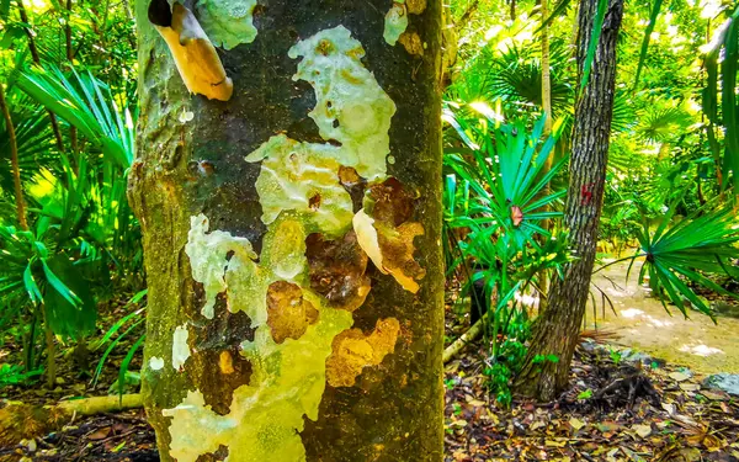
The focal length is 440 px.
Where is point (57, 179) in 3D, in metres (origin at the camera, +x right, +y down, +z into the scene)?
(-1.37, -0.23, 1.92)

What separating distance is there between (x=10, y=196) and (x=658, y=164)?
552cm

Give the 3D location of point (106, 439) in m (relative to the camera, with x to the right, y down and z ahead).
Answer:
(-0.98, 0.78, 1.64)

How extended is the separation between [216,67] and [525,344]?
8.08 ft

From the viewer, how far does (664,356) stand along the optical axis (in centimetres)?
261

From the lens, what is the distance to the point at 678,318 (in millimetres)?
3275

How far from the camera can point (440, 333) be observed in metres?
0.49

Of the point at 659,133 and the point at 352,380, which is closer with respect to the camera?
the point at 352,380

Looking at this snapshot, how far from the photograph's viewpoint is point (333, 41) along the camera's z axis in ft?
1.33

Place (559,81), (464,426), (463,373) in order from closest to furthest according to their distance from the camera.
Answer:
(464,426)
(463,373)
(559,81)

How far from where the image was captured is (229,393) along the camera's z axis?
1.34ft

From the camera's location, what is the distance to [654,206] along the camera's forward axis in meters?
3.88

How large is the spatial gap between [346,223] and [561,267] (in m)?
1.82

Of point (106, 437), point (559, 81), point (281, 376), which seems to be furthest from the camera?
point (559, 81)

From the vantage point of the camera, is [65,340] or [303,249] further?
[65,340]

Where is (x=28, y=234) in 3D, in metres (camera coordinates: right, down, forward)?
(-1.16, 0.01, 1.49)

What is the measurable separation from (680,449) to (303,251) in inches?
79.1

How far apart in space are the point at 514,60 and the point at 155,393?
3.06m

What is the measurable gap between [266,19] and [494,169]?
152 centimetres

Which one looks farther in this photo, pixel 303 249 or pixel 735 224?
pixel 735 224

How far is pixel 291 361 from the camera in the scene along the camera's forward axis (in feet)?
1.33

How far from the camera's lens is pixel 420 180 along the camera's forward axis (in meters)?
0.44

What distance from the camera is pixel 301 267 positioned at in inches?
15.9
